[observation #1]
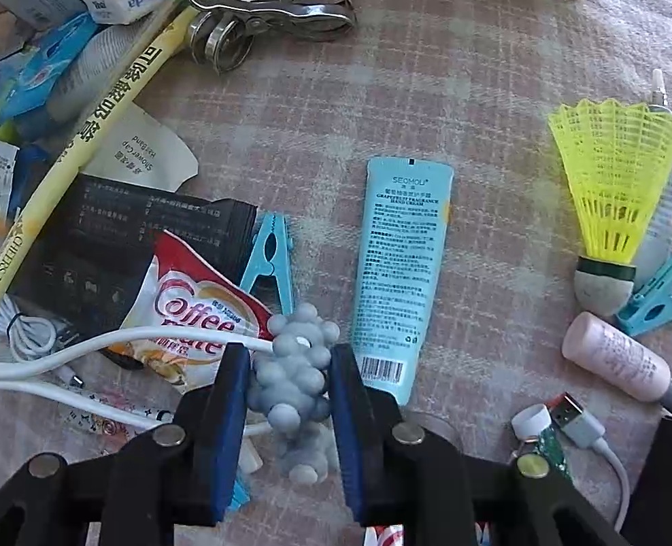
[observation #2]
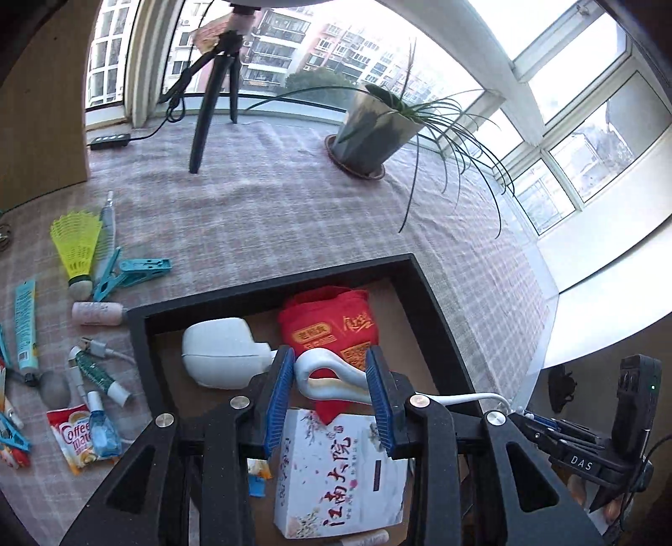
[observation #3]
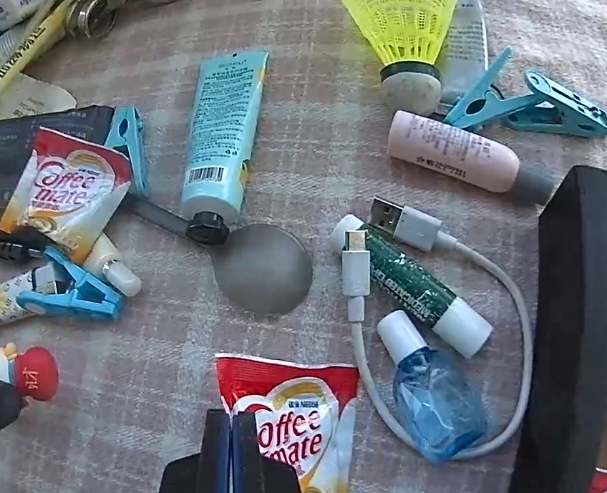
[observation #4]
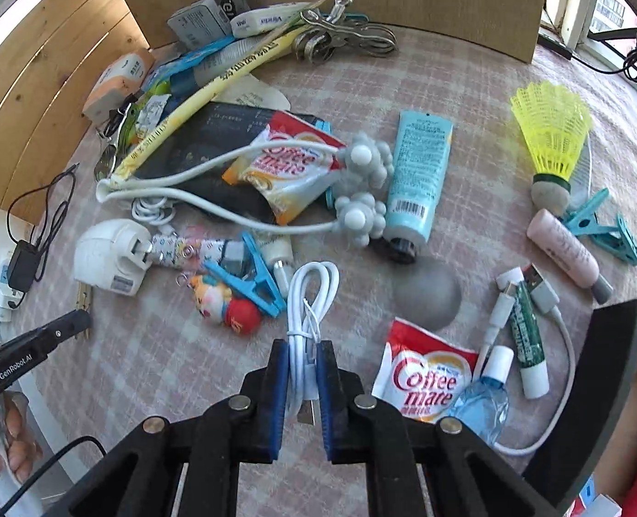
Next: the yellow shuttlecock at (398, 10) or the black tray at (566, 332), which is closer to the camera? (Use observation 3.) black tray
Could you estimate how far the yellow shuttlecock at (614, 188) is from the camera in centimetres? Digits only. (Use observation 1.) 13.1
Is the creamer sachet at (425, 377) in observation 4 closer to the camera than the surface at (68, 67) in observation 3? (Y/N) Y.
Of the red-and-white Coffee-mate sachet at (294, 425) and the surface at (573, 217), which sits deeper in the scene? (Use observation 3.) red-and-white Coffee-mate sachet at (294, 425)
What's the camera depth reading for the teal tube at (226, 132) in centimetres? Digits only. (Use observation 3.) 18.7
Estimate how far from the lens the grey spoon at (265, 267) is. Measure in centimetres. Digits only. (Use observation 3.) 17.7
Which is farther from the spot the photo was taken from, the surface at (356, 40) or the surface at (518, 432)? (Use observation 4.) surface at (356, 40)
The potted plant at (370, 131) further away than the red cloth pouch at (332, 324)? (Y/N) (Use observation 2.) Y.
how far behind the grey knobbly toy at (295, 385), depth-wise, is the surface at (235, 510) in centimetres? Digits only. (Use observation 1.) 5.5
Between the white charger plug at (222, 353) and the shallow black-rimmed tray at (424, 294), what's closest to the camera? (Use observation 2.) white charger plug
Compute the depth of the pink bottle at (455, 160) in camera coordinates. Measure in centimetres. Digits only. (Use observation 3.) 16.5
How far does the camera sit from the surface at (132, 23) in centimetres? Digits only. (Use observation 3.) 25.2
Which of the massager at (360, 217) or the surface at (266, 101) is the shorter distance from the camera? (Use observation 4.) massager at (360, 217)
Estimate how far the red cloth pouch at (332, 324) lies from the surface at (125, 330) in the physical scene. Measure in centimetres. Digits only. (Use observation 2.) 19.3
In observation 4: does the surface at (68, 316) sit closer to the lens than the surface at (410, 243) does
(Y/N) N.
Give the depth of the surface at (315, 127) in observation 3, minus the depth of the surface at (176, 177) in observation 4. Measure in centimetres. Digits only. 2.9
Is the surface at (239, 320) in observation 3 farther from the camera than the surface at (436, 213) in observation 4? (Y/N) Y.
